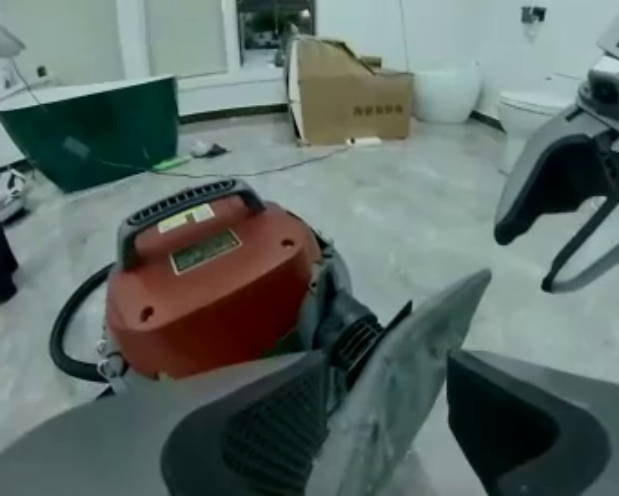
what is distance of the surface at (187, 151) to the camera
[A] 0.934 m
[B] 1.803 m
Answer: B
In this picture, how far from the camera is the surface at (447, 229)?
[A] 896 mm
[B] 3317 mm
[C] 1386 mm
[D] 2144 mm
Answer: A
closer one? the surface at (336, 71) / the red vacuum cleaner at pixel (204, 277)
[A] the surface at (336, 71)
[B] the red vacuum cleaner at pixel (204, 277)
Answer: B
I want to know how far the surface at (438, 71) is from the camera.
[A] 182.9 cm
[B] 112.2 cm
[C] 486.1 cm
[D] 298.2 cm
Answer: A
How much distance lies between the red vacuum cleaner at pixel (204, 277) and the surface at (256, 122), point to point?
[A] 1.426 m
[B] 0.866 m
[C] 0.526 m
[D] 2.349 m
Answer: D
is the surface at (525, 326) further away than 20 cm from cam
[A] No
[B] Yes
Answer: B
